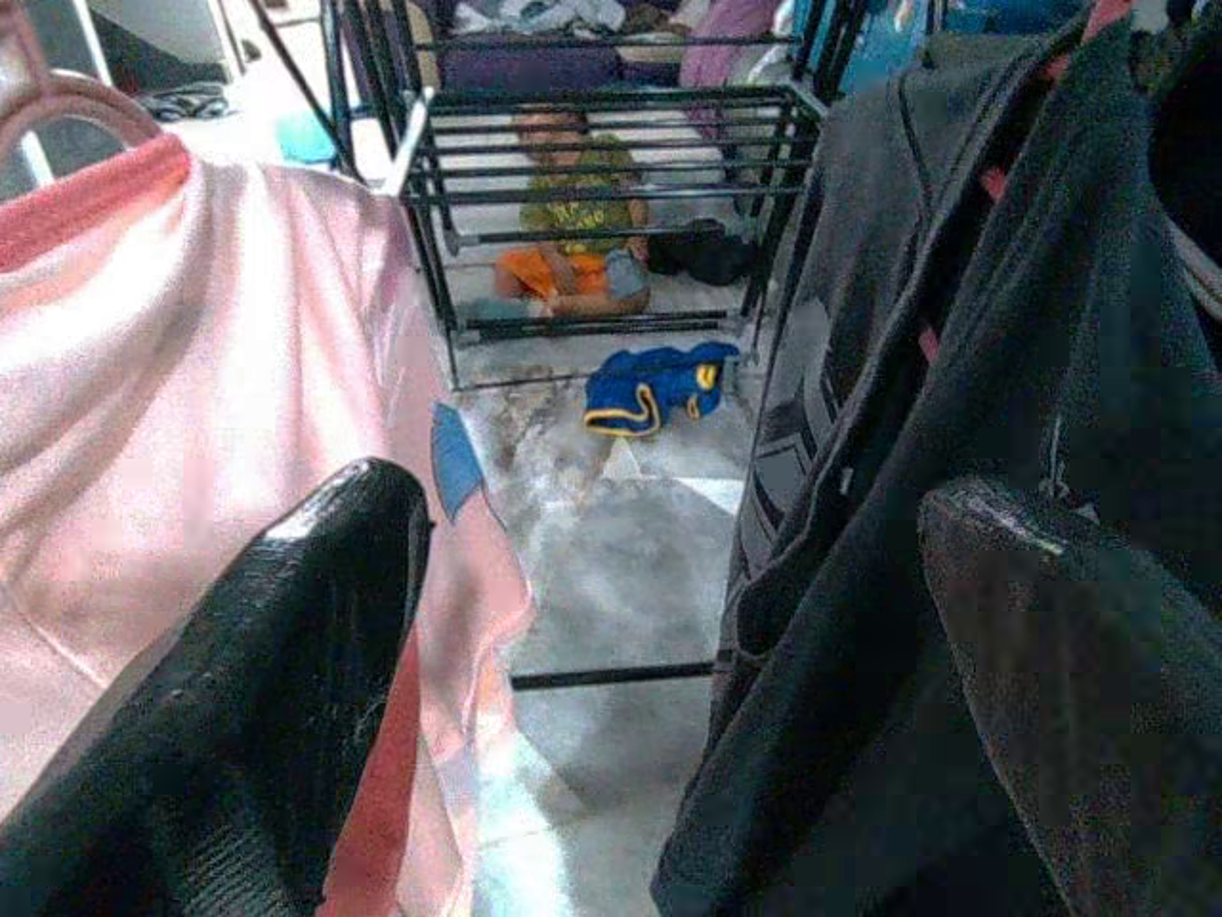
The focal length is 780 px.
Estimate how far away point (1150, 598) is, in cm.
6.7
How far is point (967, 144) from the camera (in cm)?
23.5
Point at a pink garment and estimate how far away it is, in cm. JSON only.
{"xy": [298, 335], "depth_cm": 28.2}
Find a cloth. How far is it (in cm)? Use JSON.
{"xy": [634, 390], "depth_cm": 126.4}
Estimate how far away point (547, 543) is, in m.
1.062
